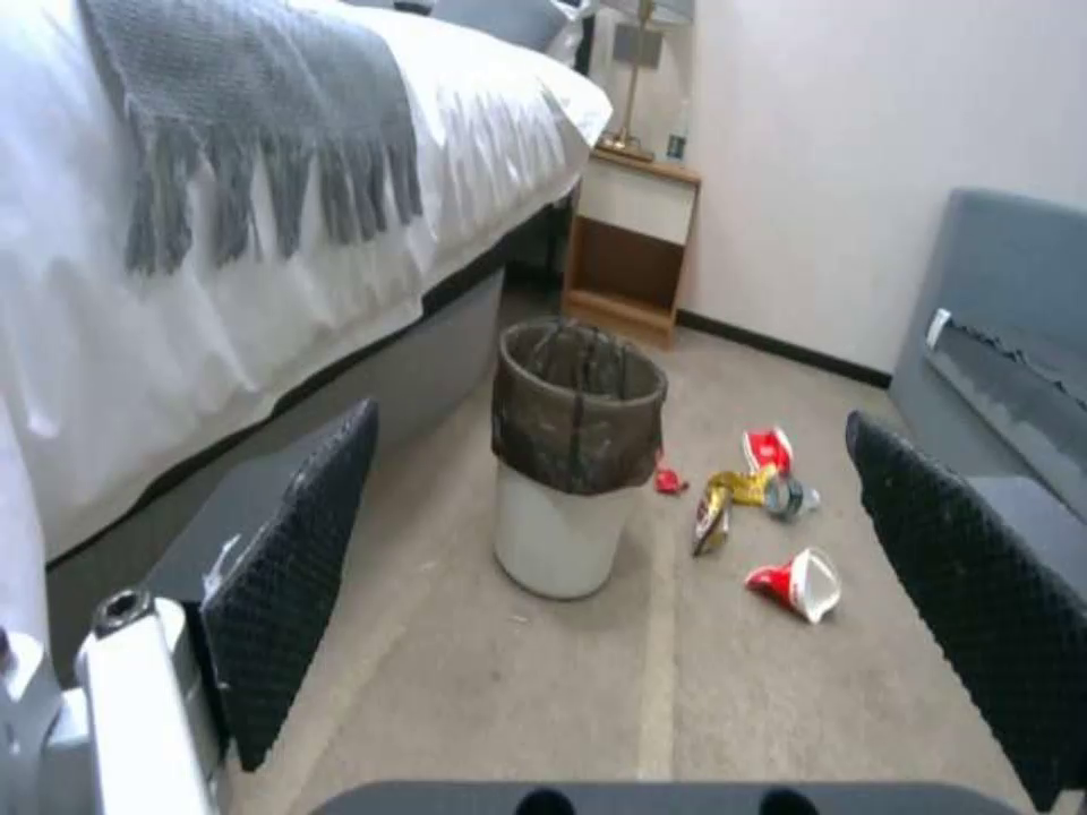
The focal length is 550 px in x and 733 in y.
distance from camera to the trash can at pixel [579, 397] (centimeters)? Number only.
69.7

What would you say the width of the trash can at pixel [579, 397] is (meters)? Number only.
0.229

